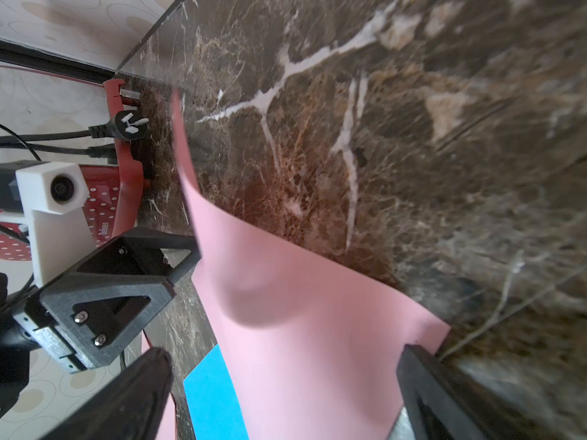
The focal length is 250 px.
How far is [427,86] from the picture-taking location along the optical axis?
9.0 cm

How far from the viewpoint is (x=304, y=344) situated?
0.14m

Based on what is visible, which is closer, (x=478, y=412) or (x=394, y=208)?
(x=478, y=412)

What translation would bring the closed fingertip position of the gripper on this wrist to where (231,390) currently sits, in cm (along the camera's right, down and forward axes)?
(-5.0, 8.4, 11.2)

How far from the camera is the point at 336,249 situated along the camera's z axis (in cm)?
12.3

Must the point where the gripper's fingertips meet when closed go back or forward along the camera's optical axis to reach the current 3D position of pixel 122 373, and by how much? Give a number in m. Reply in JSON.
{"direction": "back", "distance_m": 0.020}

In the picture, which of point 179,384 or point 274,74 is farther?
point 179,384

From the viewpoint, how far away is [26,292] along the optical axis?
0.505ft

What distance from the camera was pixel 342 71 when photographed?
11.4 centimetres

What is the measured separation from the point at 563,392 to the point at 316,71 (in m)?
0.14

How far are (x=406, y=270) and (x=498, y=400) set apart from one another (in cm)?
4.5

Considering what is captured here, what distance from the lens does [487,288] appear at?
0.270 ft

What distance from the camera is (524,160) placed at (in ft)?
0.24

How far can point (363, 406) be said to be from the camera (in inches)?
4.48

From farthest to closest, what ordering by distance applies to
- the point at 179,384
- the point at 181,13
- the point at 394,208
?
1. the point at 179,384
2. the point at 181,13
3. the point at 394,208

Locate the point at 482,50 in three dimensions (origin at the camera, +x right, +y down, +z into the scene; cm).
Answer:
(5.8, -4.9, 7.9)

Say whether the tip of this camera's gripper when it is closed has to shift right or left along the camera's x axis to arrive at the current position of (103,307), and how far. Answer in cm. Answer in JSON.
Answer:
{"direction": "left", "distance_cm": 11.2}

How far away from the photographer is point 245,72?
166 millimetres

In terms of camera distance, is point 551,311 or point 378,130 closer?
point 551,311

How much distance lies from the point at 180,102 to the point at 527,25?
262 mm

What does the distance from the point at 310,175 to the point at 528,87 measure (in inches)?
3.29

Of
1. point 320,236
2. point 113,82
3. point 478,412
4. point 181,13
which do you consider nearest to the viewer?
point 478,412

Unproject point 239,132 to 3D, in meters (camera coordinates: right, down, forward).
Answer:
(-0.040, -0.059, 0.176)

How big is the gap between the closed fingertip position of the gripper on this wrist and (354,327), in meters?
0.04

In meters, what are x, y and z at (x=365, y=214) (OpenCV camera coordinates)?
(0.032, -0.002, 0.111)

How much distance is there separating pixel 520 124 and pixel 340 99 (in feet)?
0.21

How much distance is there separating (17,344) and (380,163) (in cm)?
29.0
